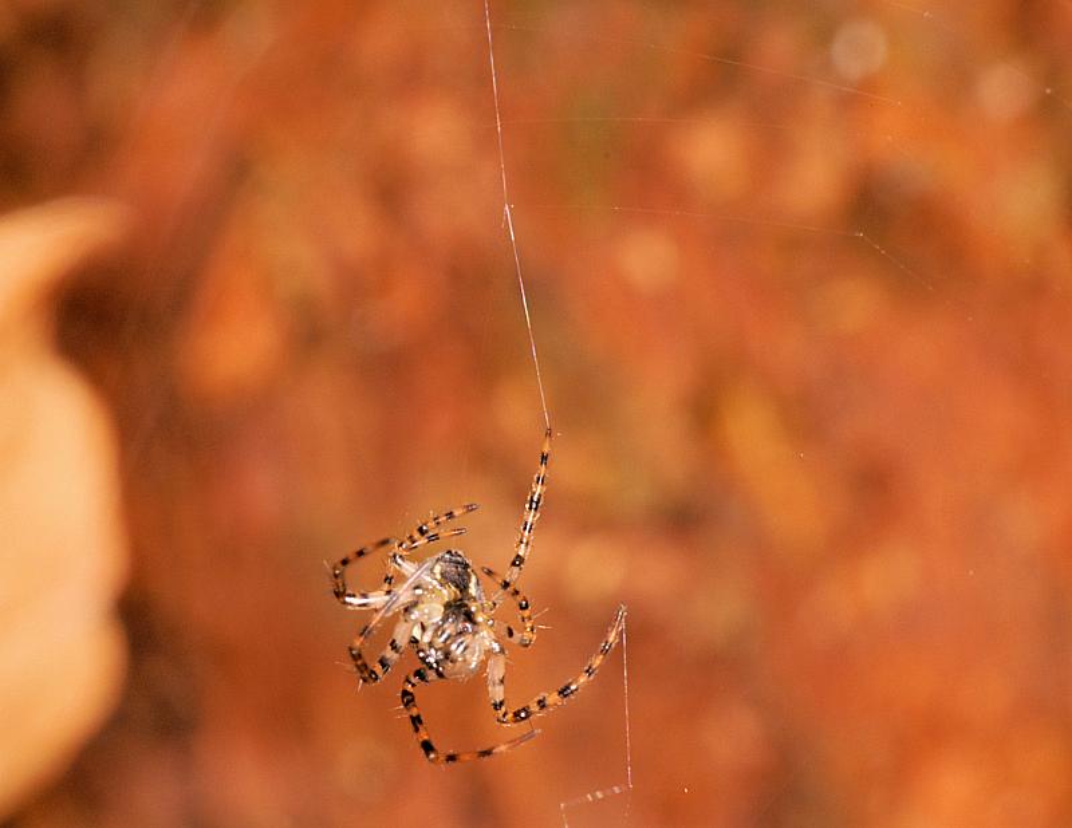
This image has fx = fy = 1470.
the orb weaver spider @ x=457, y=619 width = 1.5 cm
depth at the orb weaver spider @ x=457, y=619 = 9.1 cm
